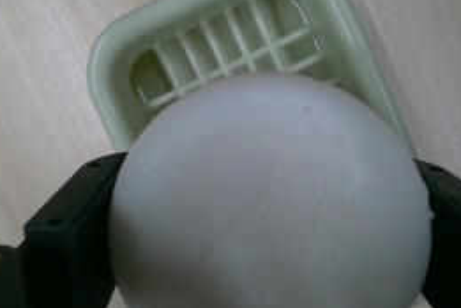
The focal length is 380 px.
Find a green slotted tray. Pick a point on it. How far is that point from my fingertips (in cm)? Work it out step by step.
Where the fingertips would meet: pixel (250, 178), depth ≈ 11.2 cm
Green slotted tray: pixel (112, 61), depth ≈ 12.0 cm
Forward = object depth − fingertip depth = 12.0 − 11.2 = 0.8 cm
Right of the fingertips ≈ -4.2 cm
Down from the fingertips ≈ -3.6 cm
Straight-line distance = √(forward² + right² + down²) = √(0.8² + (-4.2)² + (-3.6)²) = 5.6 cm
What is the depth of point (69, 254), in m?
0.066
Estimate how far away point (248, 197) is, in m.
0.068
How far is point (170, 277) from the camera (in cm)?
7.1
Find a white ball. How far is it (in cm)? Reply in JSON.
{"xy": [271, 220], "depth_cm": 6.8}
